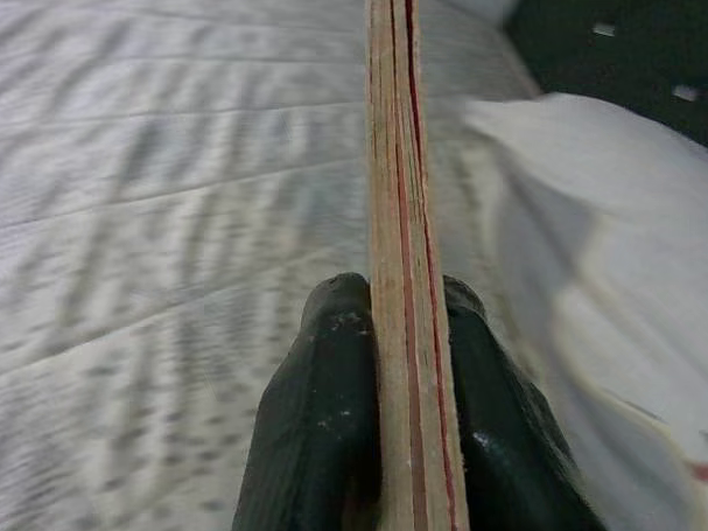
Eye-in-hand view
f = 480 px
(1) Which lies at a shorter distance from the camera: point (406, 135) or point (301, 95)?
Solution: point (406, 135)
(2) I'm trying to tell which is farther from the camera, point (286, 107) or point (527, 244).
Solution: point (286, 107)
(3) am i right that point (531, 67) is further from camera than point (629, 168)
Answer yes or no.
Solution: yes
